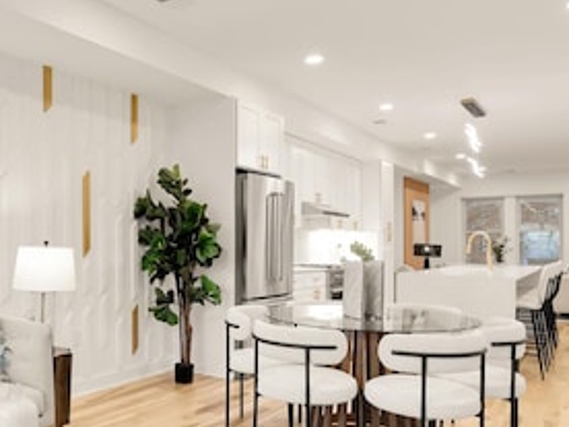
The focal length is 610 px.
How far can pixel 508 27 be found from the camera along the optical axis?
16.8 feet

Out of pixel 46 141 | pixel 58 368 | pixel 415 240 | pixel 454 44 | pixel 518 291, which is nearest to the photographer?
pixel 58 368

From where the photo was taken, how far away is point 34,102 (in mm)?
4338

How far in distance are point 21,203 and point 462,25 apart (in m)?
3.52

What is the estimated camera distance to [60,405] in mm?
3502

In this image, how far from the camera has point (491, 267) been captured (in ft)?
21.9

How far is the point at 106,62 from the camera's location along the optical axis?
4448 millimetres

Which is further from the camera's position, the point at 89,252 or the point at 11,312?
the point at 89,252

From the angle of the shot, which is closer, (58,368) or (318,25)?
(58,368)

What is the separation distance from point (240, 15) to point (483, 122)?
500cm

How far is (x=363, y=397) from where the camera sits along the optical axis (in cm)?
347

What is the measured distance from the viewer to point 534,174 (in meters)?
14.1

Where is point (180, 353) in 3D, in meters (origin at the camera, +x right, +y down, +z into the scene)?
(-1.00, 1.33, 5.64)

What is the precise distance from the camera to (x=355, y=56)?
566 cm

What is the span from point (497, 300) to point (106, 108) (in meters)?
3.85

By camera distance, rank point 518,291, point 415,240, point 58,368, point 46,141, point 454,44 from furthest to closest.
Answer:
point 415,240
point 518,291
point 454,44
point 46,141
point 58,368

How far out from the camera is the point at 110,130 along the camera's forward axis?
5.09m

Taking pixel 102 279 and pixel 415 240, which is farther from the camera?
pixel 415 240

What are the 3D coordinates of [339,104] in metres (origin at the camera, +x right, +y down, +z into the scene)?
(0.55, -1.23, 7.35)

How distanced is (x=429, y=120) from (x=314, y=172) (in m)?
1.58

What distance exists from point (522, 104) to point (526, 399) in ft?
12.1

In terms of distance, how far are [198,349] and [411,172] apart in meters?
6.95

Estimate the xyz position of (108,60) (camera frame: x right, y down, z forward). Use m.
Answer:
(-1.31, -1.12, 4.41)
